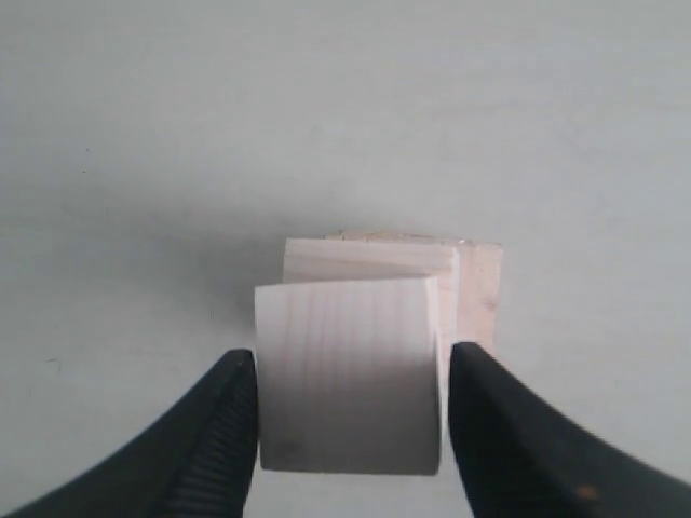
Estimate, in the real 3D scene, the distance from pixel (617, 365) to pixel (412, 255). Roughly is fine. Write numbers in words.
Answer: Twenty-one centimetres
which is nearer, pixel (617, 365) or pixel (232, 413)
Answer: Pixel (232, 413)
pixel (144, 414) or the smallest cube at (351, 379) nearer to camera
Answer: The smallest cube at (351, 379)
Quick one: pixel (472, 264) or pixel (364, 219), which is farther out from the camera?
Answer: Pixel (364, 219)
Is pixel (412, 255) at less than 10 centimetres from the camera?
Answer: No
